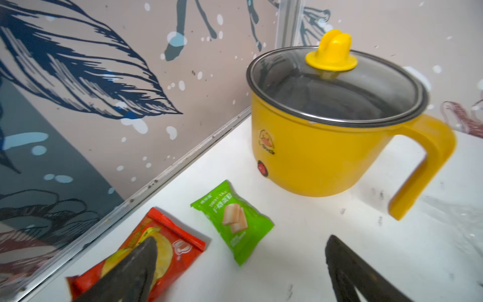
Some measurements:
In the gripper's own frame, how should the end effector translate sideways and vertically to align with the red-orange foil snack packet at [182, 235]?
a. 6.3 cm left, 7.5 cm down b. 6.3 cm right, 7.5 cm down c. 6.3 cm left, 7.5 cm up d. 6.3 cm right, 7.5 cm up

a

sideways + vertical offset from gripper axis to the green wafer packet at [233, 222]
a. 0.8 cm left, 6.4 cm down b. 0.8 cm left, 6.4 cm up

a

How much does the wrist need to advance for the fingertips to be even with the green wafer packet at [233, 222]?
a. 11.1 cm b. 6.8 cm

b

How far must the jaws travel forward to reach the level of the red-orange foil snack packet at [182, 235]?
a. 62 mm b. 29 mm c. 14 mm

a

